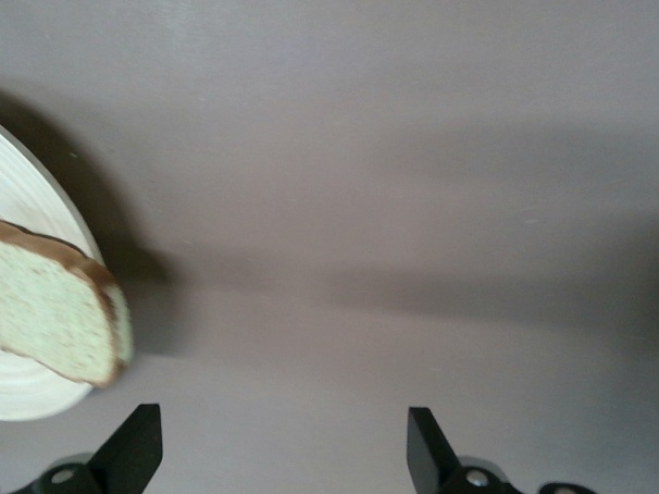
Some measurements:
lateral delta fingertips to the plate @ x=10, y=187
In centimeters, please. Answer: 20.7 to the left
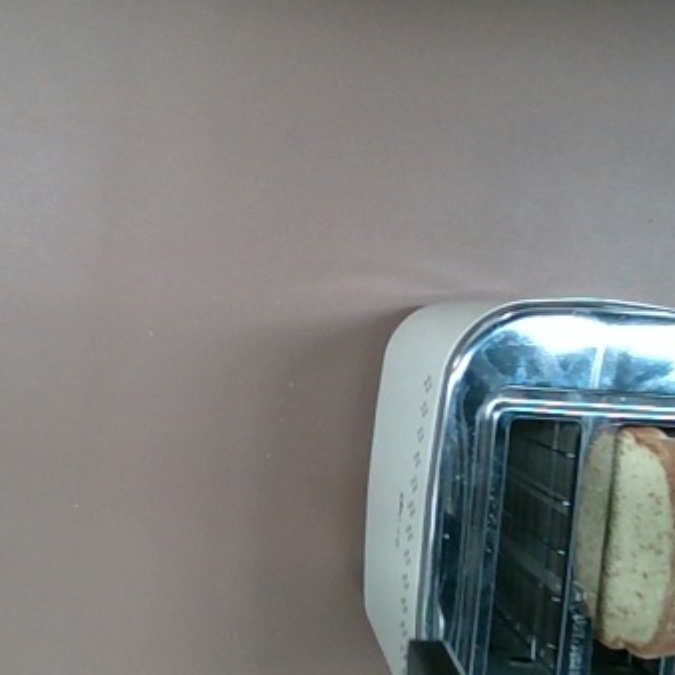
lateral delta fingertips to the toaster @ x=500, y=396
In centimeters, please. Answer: 13.7 to the right
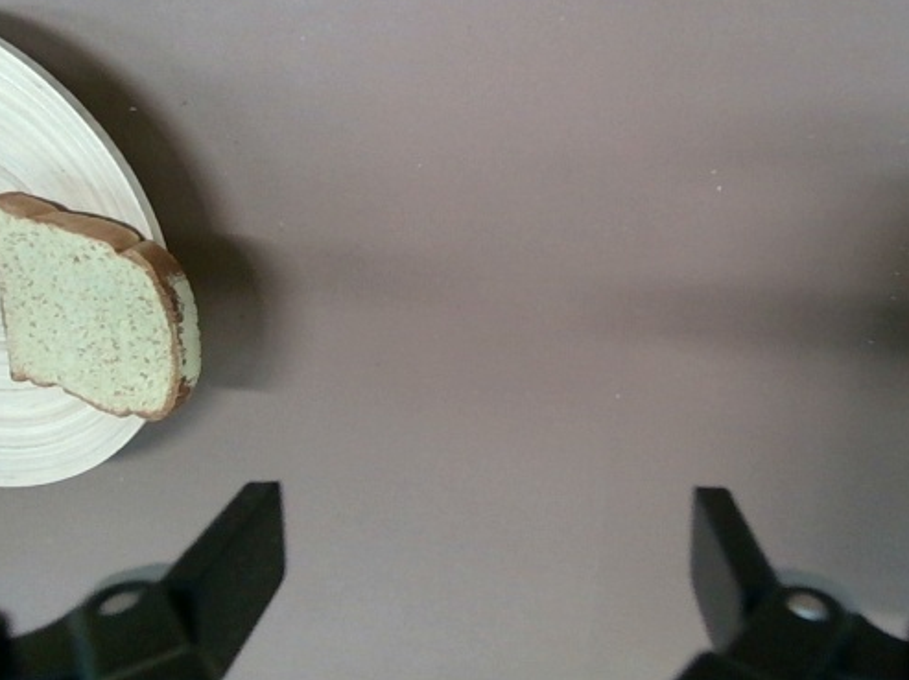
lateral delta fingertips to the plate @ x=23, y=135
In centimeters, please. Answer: 27.0 to the left
